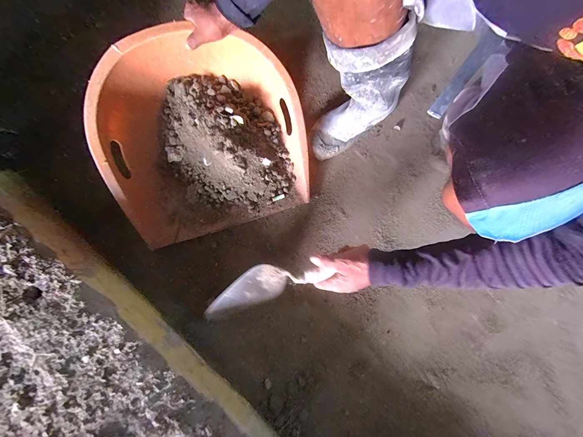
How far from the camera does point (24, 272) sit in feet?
1.388

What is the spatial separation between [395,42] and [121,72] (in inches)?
20.05

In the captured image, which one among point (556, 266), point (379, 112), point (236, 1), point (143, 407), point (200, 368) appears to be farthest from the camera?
point (379, 112)

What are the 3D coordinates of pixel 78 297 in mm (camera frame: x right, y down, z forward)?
(-362, 134, 424)

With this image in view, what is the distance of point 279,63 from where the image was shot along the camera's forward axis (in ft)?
1.697

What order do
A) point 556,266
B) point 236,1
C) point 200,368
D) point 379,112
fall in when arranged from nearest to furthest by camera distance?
point 556,266
point 236,1
point 200,368
point 379,112

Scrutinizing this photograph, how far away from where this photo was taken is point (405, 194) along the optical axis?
1.927 ft

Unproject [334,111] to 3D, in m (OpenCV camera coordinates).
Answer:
(0.103, -0.256, 0.599)

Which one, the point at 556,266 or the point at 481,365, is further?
the point at 481,365

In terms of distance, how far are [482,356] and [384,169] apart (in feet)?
1.462

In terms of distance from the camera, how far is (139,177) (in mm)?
562

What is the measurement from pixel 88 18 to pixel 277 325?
98.0 cm

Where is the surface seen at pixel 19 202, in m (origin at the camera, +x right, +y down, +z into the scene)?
(-0.530, -0.032, 0.485)

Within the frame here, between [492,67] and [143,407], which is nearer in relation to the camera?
[492,67]

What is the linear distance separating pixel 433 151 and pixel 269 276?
0.473 metres

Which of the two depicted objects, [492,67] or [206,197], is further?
[206,197]

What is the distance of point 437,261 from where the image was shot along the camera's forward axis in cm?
34.9

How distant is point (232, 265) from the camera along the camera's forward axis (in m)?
0.562

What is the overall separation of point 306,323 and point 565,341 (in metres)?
0.542

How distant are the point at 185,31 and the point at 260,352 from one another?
2.210 feet

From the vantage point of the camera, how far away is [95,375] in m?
0.403

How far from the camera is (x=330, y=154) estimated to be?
0.585 metres

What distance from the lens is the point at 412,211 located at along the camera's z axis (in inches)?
22.93
